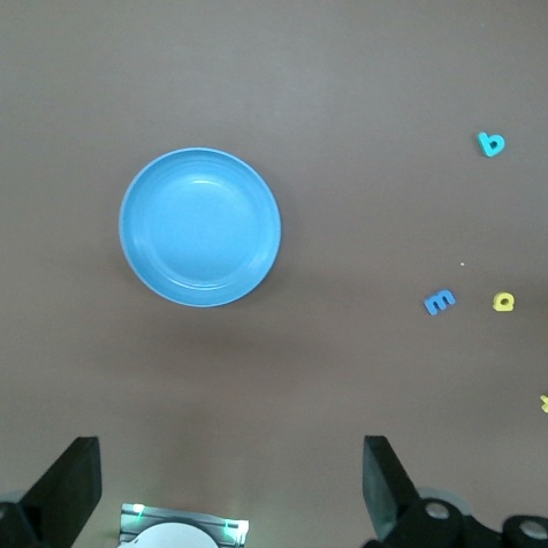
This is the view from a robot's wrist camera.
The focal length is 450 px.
> Planning a pinch grasp on the blue plate: how wide is it? A rough figure will do.
0.20 m.
> From this vantage point, how far off is the blue plate? A rough figure will do.
0.57 m.
